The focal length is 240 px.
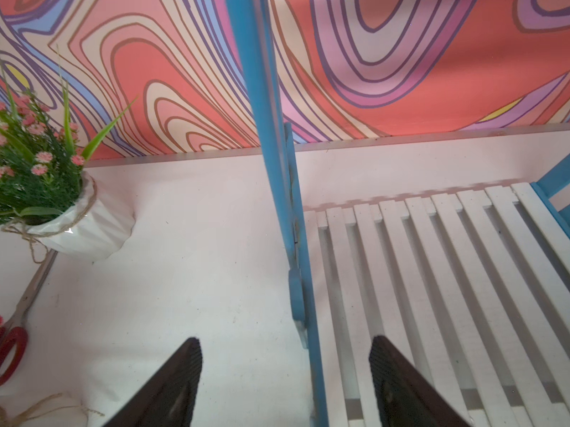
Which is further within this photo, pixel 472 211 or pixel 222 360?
pixel 472 211

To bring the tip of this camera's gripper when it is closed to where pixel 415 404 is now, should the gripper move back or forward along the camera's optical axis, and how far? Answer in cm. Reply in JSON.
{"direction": "back", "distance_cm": 3.3}

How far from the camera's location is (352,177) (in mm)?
341

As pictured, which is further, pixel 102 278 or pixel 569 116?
pixel 569 116

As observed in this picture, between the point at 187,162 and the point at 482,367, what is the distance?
0.432 meters

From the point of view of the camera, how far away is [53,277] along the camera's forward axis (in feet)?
1.047

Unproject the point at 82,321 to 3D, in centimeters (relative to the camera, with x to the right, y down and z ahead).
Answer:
(-23.8, 11.9, 28.5)

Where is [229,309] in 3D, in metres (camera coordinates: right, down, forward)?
(-0.063, 0.101, 0.270)

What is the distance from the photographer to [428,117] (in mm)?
367

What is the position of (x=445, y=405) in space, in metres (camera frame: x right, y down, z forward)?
(0.041, 0.045, 0.060)

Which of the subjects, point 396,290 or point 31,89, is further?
point 31,89

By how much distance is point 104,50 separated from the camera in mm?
309

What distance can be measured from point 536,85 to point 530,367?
0.335 m

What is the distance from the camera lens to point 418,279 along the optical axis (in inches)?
9.67

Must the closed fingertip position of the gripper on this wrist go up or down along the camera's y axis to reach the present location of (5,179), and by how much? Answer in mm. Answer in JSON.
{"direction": "up", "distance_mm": 78}

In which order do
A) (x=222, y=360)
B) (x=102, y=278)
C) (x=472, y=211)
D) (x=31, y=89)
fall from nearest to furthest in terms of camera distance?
(x=222, y=360) → (x=472, y=211) → (x=102, y=278) → (x=31, y=89)

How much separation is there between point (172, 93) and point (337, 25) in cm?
24.2

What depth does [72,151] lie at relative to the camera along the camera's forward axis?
23.7 cm

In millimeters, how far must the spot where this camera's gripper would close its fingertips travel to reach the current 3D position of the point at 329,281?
172

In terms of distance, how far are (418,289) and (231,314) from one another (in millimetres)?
200

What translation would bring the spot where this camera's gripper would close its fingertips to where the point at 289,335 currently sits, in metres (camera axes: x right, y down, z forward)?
(0.003, 0.067, 0.153)

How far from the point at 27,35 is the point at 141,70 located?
0.417 ft

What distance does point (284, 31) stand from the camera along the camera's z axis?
289mm

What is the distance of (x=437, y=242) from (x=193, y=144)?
0.392 metres

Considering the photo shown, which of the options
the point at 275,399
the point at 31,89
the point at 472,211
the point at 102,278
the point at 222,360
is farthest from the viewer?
the point at 31,89

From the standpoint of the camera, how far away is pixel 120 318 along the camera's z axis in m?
0.281

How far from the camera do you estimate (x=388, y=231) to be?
0.924 ft
